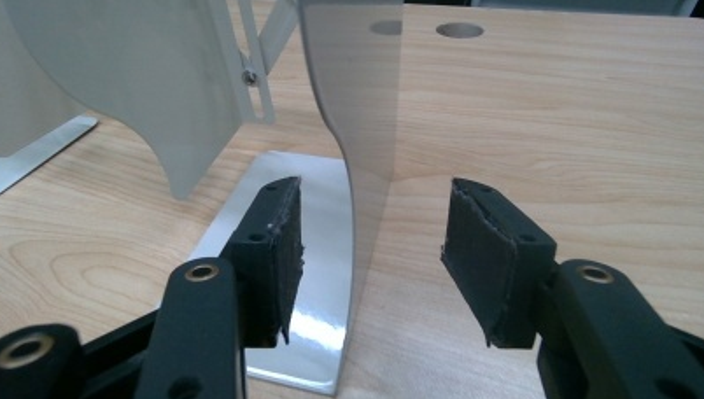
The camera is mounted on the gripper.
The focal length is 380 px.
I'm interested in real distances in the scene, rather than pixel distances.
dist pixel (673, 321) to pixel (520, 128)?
144 millimetres
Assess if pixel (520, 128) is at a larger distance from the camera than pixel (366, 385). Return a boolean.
true
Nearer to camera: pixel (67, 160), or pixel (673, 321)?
pixel (673, 321)
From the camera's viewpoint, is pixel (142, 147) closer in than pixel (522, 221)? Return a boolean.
false
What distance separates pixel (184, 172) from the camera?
207 millimetres
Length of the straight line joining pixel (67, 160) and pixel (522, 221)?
289 millimetres
